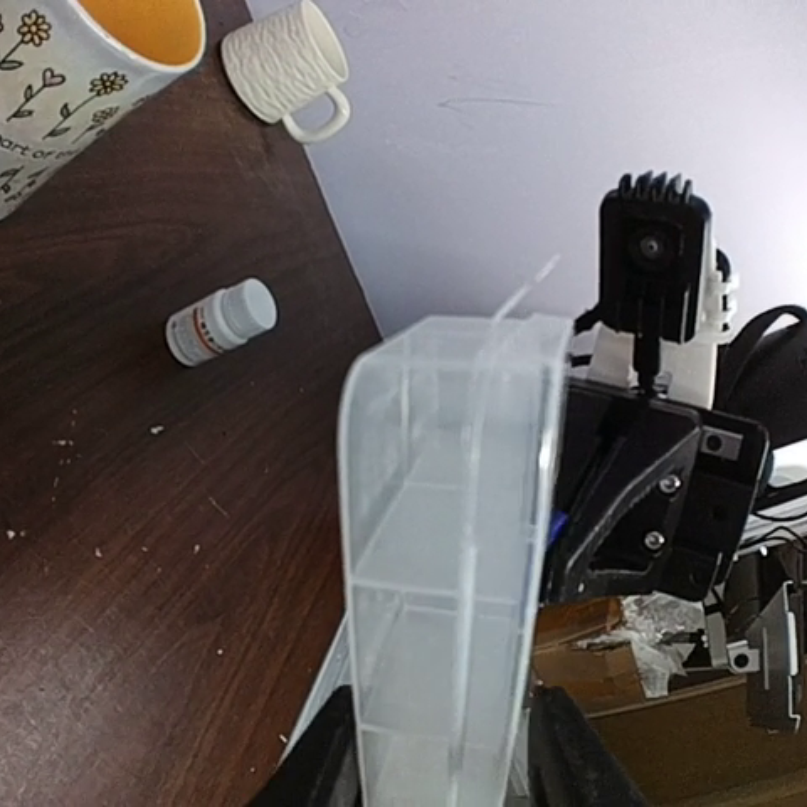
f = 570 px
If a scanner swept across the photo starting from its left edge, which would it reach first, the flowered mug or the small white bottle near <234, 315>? The flowered mug.
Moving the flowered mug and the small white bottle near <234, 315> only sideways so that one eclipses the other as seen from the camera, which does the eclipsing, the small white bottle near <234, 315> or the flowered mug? The flowered mug.
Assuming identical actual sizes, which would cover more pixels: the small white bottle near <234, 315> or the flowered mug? The flowered mug.
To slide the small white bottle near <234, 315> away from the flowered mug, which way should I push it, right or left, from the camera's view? Right.
